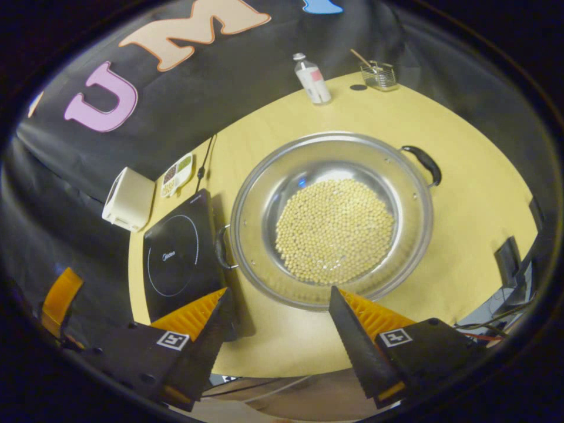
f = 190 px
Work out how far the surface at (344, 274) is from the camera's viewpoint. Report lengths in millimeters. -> Approx. 249 millimeters
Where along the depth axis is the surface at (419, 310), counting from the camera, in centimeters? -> Approx. 17.9 centimeters
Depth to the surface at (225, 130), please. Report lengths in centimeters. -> Approx. 57.1 centimeters
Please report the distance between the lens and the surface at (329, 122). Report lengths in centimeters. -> Approx. 39.5 centimeters
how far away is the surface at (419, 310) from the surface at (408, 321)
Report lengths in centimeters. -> Approx. 18.6 centimeters
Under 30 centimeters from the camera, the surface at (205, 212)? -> No
